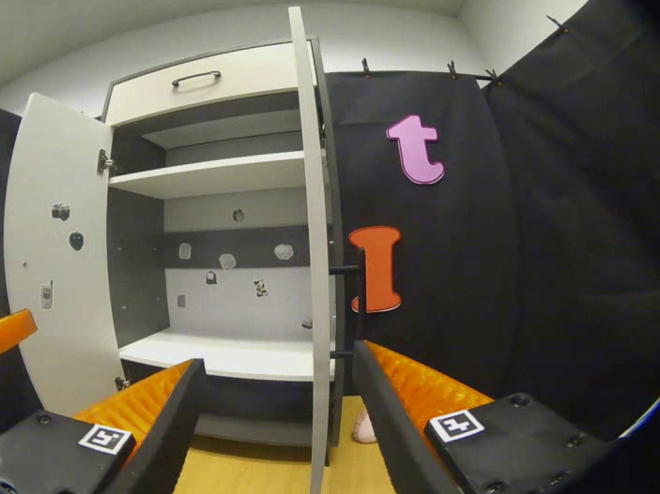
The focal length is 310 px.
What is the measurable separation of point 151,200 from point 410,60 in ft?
5.815

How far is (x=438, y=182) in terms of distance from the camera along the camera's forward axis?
0.939 meters

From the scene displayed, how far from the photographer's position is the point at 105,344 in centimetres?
50.6

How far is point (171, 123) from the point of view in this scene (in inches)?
22.21

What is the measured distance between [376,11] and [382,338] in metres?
2.324

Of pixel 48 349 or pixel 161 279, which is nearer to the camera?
pixel 48 349

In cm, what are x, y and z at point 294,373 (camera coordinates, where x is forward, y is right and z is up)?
(54.7, -6.0, -28.5)

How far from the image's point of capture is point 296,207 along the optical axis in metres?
0.788

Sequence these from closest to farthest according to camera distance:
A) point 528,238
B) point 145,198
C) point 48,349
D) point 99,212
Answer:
point 48,349
point 99,212
point 145,198
point 528,238

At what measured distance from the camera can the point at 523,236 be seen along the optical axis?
921mm

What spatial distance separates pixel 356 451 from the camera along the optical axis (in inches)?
23.56

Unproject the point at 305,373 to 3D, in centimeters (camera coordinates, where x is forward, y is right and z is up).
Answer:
(54.9, -3.8, -28.4)

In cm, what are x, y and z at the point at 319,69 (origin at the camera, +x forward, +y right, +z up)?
(49.6, -0.3, 39.0)

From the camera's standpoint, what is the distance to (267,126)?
0.672 metres

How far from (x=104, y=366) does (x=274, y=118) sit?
771 mm

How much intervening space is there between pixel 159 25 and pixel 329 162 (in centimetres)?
210.5

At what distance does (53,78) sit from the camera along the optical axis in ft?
4.017

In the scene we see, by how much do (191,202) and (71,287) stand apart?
44.8cm

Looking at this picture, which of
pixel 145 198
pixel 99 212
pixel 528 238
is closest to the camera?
pixel 99 212

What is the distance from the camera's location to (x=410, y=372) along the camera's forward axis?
12.0 centimetres

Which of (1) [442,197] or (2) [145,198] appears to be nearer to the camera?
(2) [145,198]

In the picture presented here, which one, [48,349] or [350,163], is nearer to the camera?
[48,349]

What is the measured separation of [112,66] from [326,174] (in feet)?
6.587
